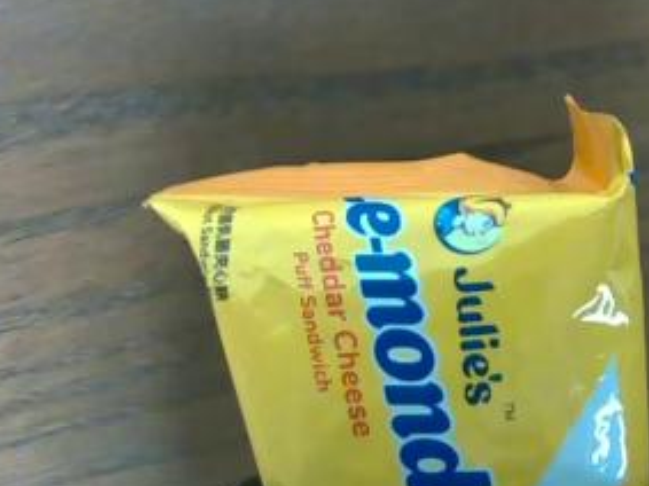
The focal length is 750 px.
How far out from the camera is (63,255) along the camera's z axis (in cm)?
11.9

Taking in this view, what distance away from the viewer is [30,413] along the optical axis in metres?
0.120

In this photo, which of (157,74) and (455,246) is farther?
(157,74)

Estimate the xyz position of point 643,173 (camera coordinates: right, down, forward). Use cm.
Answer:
(4.6, -1.0, 10.2)

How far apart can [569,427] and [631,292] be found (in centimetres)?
1.6

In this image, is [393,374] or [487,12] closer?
[393,374]

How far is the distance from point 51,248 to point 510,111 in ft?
0.232

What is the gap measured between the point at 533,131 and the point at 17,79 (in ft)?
0.252

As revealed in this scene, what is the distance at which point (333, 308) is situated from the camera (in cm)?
7.9

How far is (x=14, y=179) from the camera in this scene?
4.74 inches

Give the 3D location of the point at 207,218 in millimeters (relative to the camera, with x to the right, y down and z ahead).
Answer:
(-12, -3, 82)

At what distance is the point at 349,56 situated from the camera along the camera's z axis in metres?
0.110

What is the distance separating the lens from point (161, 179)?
116 millimetres

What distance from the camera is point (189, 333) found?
115 millimetres

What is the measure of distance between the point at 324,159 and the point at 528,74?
0.106ft

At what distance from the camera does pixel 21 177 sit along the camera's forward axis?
0.394ft

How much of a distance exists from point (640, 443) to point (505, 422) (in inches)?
0.62

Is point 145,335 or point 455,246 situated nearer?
point 455,246

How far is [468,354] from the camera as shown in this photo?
7.7 cm

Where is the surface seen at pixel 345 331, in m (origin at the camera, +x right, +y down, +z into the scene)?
(0.002, 0.009, 0.079)
